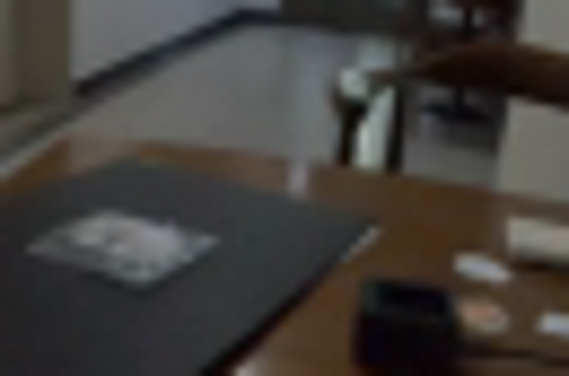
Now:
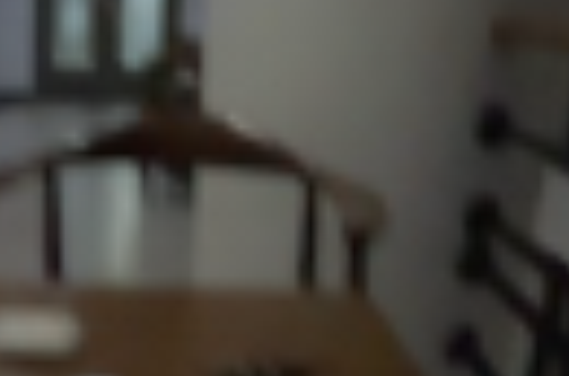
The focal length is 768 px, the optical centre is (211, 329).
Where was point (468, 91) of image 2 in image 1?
out of view
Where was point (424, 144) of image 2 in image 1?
out of view
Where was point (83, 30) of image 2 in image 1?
out of view
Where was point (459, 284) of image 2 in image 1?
out of view
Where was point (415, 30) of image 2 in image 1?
out of view
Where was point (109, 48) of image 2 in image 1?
out of view
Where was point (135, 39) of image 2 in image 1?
out of view
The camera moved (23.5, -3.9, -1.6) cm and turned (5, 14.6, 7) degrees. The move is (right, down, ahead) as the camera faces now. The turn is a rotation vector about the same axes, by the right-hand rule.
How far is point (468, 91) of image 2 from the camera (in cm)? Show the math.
Match in image 1: out of view, so can't triangulate
Depth by eye ~ 139.0 cm
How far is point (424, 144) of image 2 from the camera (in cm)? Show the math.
Match in image 1: out of view, so can't triangulate
Depth by eye ~ 142.7 cm
